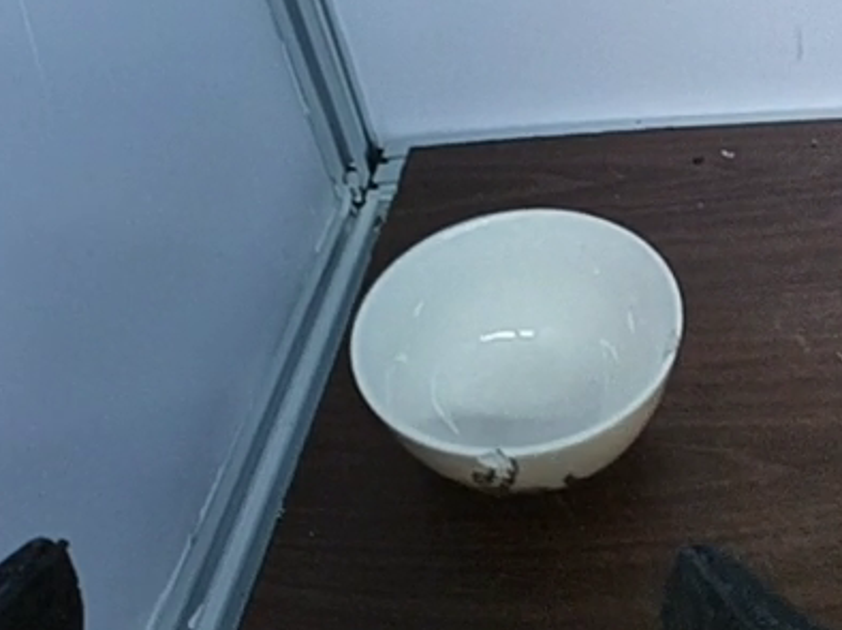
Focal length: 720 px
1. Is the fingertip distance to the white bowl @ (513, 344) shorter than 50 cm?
Yes.
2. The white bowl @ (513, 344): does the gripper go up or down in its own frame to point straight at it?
Down.
